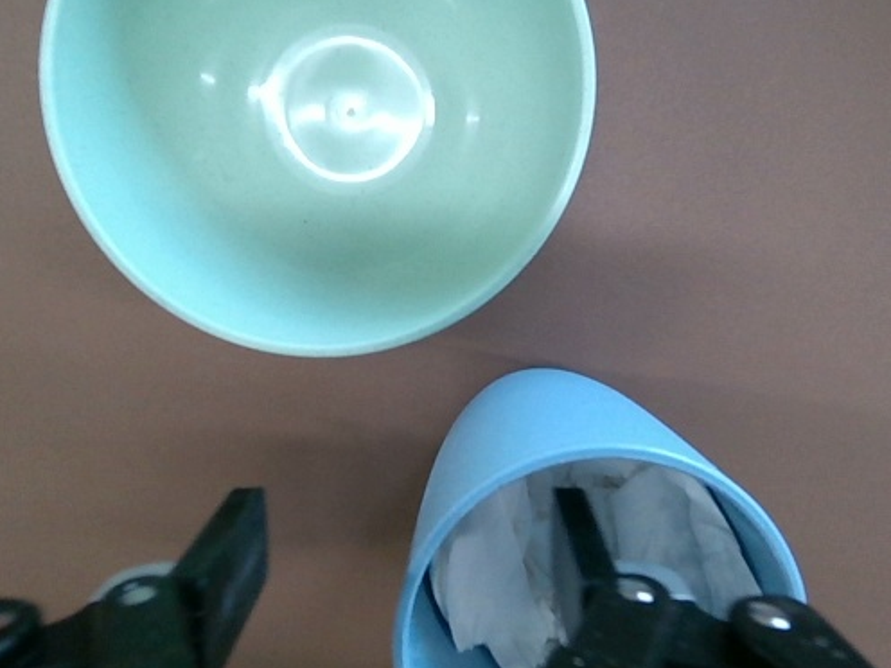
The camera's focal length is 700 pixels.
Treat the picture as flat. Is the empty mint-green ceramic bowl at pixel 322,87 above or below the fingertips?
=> above
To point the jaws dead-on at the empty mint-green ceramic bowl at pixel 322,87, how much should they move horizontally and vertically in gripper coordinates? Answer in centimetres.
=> 2.9 left, 10.9 up
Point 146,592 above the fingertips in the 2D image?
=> no
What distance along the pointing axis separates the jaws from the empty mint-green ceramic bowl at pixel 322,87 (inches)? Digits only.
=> 2.2
